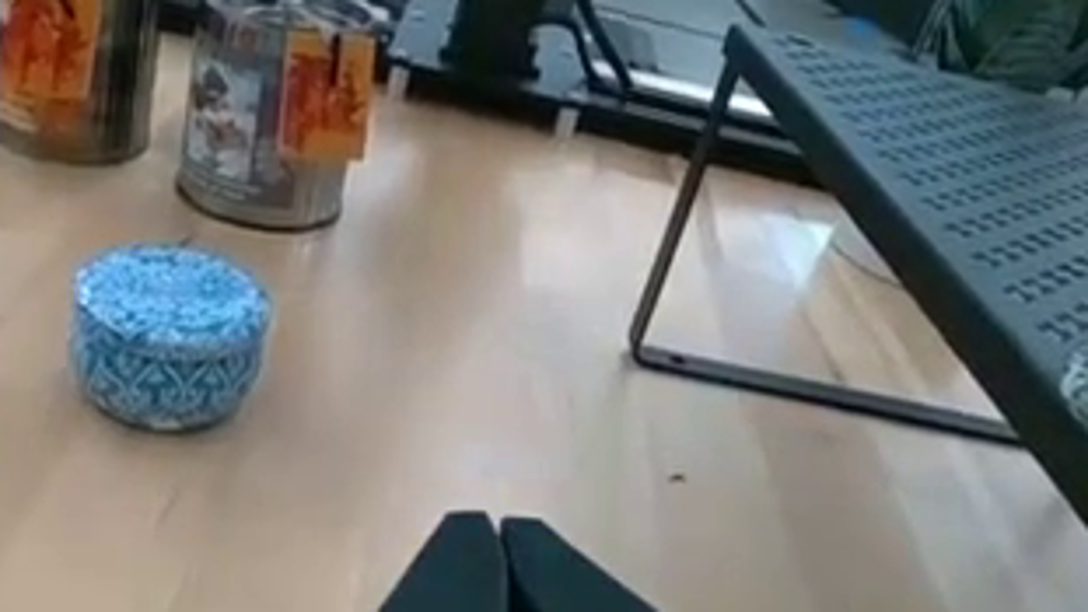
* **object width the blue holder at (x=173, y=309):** 5.9 cm
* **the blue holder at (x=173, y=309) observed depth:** 34.9 cm
